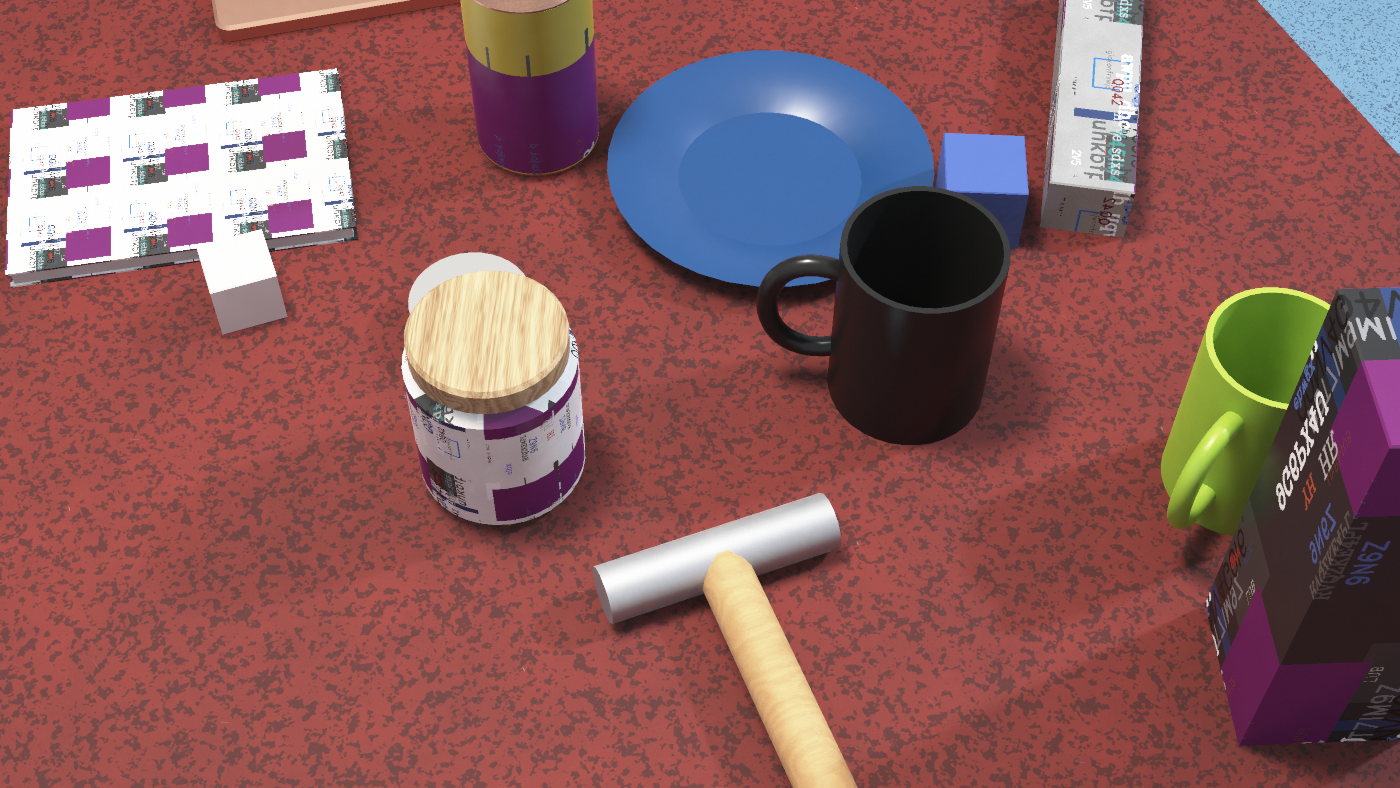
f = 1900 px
**how far point (1192, 336) from the mug near (890, 343)
[mm] No need to be exact.**
189

**What is the depth separation between the mug near (890, 343) and the plate near (759, 160), the farther of the two? [mm] No need to be exact.**
165

**Please compare the block near (242, 281) and the jar near (494, 397) and say which is nearer to the camera.**
jar

**does the camera sit more than 490 mm from point (651, 332)
Yes or no?**
Yes

**How far back from the lens is point (1237, 591)? [mm] No need to be exact.**
809

**Not the pixel distance, the real one: how far is the plate near (759, 160) from the jar near (494, 397)? [mm] No need to be exact.**
277

**Check whether the distance from the camera to point (930, 392) is below 430 mm. Yes or no?**
No

